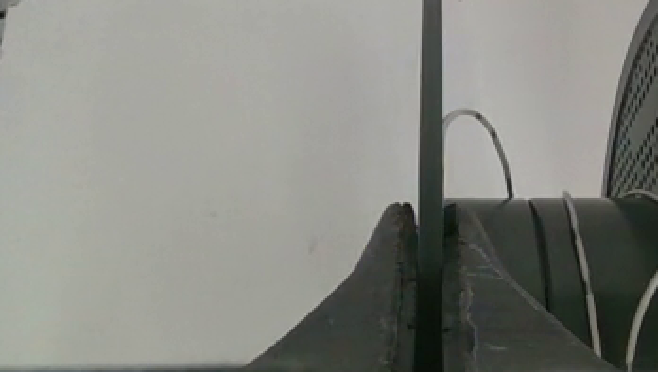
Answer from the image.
depth check: the spot at pixel (x=422, y=363) vs the spot at pixel (x=248, y=342), which is farther
Answer in a sentence.

I think the spot at pixel (x=248, y=342).

Who's closer to the camera, the spot at pixel (x=150, y=16) or the spot at pixel (x=203, y=308)? Answer in a sentence.

The spot at pixel (x=203, y=308) is nearer the lens.

Say the depth of the spot at pixel (x=271, y=187). Give it in centimeters. Answer in a sentence.

Its depth is about 50.5 centimetres.

Need depth of the spot at pixel (x=63, y=280) from the camera. Give it in centimeters. Answer in a sentence.

The spot at pixel (x=63, y=280) sits about 53.1 centimetres away.

Find the depth of the spot at pixel (x=505, y=76). Give it in centimeters. Tell me briefly.

47.8 centimetres or so.

